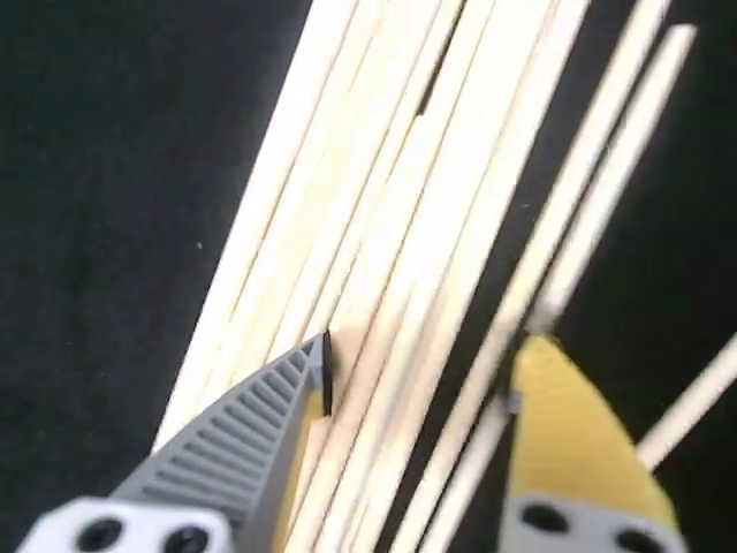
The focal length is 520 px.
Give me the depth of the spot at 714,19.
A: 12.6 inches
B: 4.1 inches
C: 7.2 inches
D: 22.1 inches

B

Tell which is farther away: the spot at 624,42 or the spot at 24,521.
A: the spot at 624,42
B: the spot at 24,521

B

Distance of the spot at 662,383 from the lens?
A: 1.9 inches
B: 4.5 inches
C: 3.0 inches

B

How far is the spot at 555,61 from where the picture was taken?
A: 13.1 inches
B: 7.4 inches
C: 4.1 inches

C

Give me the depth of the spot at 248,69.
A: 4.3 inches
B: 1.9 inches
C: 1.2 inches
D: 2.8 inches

A

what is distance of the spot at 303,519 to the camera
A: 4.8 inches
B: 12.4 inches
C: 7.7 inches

A

